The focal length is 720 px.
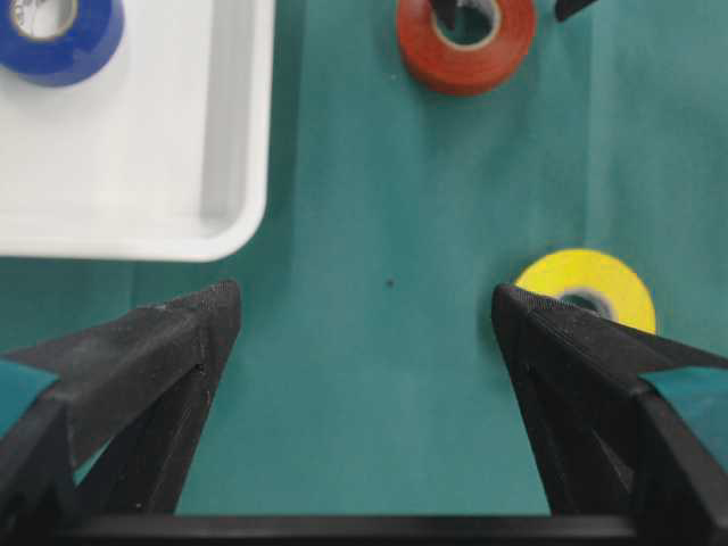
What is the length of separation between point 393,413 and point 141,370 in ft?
0.92

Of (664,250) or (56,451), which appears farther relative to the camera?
(664,250)

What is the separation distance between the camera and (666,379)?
99 mm

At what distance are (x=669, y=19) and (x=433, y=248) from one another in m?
0.18

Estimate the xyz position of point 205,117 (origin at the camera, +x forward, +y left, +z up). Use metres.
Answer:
(0.400, 0.082, 0.083)

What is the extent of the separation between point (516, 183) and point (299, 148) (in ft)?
0.39

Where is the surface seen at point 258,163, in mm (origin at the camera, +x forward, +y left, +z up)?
(357, 47, 51)

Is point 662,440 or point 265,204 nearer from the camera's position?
point 662,440

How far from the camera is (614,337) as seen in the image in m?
0.12

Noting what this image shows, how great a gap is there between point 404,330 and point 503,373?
0.06 meters

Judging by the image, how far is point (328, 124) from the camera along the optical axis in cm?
39.8

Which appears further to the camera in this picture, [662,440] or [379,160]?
[379,160]

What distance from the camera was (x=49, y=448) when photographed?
0.292 feet

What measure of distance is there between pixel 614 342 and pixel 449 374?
0.881ft

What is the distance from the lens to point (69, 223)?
392 millimetres

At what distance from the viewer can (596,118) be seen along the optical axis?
0.40 metres

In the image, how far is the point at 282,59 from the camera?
1.321ft

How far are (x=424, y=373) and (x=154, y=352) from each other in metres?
0.28

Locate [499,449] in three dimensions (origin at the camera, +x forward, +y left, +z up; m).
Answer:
(0.376, -0.076, -0.095)

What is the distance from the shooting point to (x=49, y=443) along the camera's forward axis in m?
0.09

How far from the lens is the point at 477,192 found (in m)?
0.39
